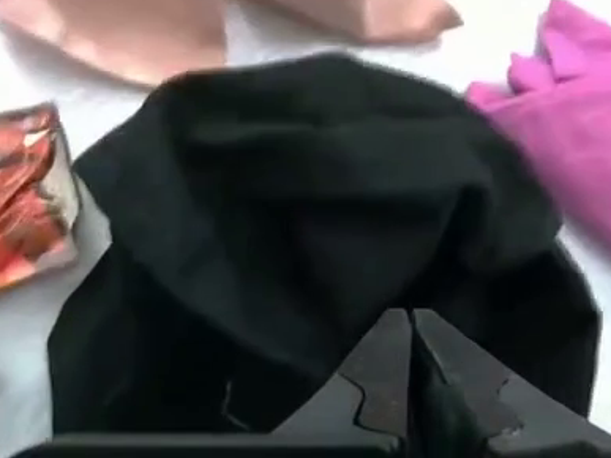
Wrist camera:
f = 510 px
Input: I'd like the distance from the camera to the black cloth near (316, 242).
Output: 16.1 centimeters.
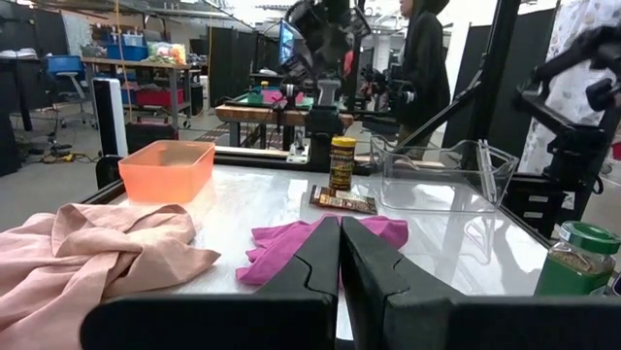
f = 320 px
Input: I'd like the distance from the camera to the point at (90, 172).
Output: 300.3 centimeters.
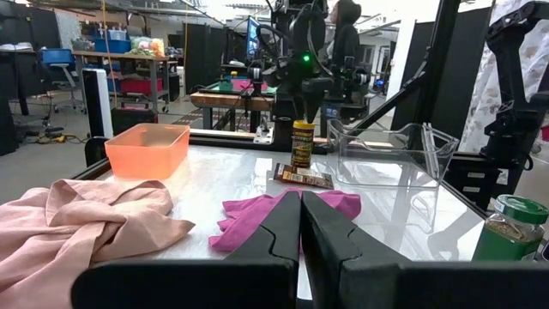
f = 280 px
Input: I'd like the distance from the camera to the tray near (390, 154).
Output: 73.6 centimeters.
